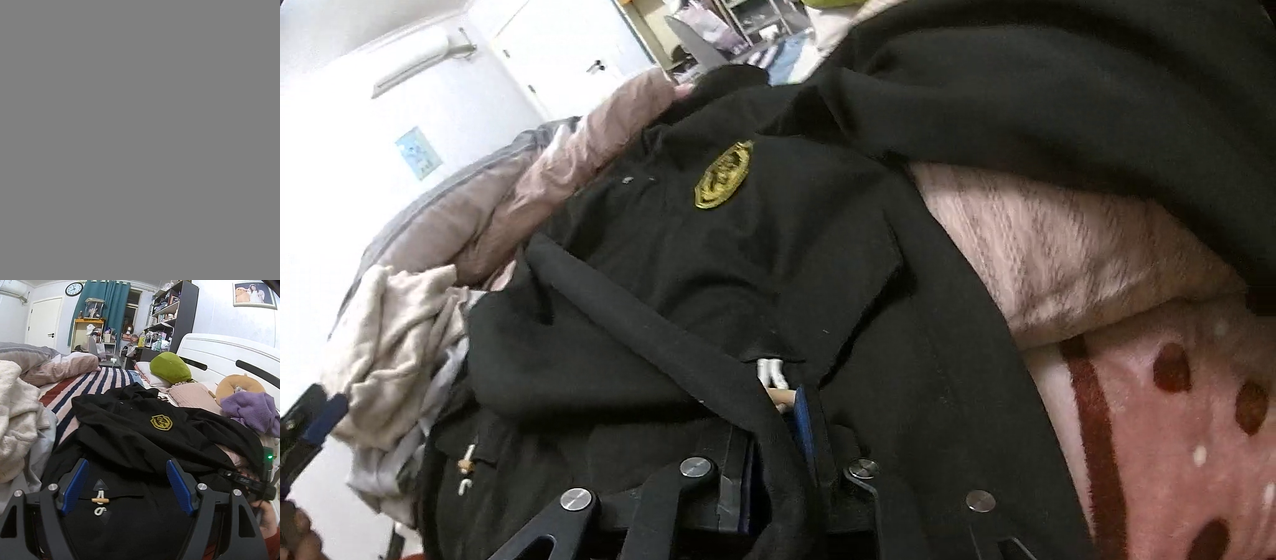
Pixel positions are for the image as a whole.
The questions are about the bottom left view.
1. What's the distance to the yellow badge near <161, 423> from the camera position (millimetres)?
about 504 mm
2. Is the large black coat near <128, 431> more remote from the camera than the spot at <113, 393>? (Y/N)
N
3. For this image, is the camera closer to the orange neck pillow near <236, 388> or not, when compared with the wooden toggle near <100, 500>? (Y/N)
N
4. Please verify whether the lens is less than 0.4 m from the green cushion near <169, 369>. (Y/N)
N
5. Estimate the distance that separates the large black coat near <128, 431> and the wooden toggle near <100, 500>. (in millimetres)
about 177 mm
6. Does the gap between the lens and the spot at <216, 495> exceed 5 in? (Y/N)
N
